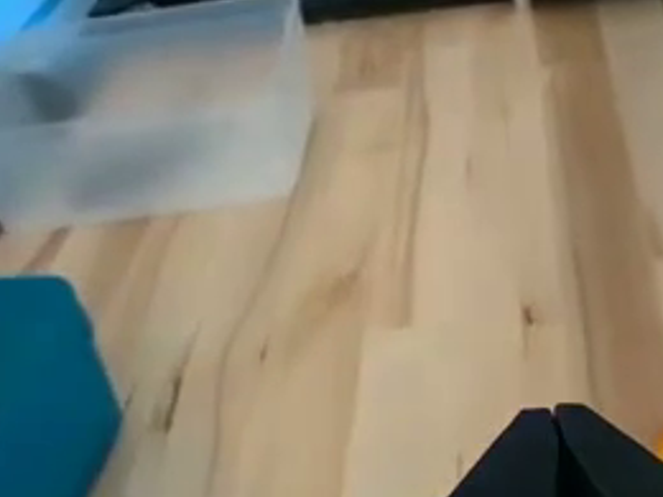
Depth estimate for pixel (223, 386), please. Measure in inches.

That's 14.3 in.

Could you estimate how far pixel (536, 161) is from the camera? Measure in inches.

The camera is 17.2 in from pixel (536, 161).

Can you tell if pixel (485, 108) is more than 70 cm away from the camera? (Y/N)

N

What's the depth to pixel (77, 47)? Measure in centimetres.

Depth: 55.0 cm.

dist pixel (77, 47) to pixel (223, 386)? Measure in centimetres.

Around 28.3 cm.

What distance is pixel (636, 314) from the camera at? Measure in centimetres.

Maybe 33.6 cm.

